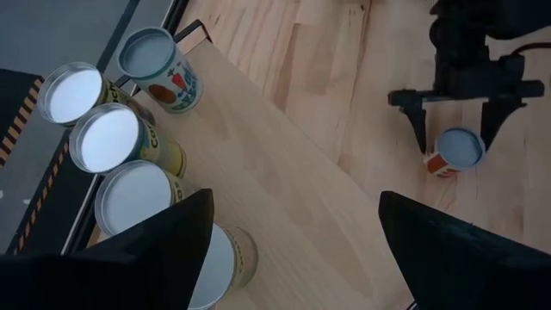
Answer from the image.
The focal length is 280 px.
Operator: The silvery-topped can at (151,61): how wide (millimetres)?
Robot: approximately 56 millimetres
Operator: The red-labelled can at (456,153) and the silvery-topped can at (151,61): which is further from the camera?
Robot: the red-labelled can
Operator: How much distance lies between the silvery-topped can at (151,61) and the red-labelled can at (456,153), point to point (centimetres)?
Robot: approximately 41.4 centimetres
